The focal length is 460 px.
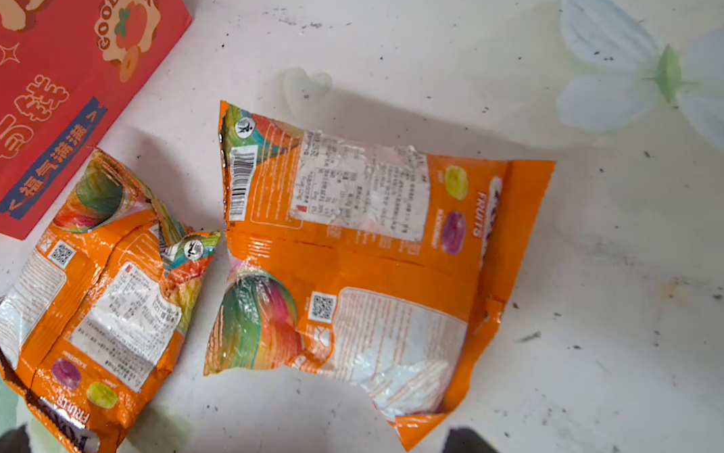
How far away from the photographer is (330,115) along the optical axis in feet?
0.953

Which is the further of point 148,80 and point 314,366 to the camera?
point 148,80

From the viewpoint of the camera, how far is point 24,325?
0.215 meters

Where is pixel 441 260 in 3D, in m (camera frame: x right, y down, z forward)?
(0.031, 0.013, 0.211)

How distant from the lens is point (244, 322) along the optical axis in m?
0.204

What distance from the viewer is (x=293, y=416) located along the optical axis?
24.2cm

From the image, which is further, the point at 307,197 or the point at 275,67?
the point at 275,67

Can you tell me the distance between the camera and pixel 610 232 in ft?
0.839

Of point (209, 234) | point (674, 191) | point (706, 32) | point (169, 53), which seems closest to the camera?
point (209, 234)

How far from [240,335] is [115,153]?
18.3cm

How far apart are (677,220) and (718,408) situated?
0.074 meters

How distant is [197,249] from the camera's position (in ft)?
0.773

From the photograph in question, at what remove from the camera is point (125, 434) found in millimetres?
233

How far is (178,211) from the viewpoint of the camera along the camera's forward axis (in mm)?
283

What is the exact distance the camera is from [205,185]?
286 mm

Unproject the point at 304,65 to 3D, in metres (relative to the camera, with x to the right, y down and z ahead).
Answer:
(-0.040, -0.101, 0.303)

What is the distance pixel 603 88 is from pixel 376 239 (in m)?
0.151

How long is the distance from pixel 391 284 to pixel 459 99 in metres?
0.126

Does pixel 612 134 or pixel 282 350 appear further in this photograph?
pixel 612 134

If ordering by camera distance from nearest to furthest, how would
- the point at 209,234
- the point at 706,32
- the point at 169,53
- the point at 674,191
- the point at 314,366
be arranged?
the point at 314,366 < the point at 209,234 < the point at 674,191 < the point at 706,32 < the point at 169,53

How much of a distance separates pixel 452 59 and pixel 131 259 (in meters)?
0.219

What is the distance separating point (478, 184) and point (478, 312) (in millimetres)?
54

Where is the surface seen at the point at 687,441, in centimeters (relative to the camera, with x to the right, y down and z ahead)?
(12.4, 7.9, 23.0)
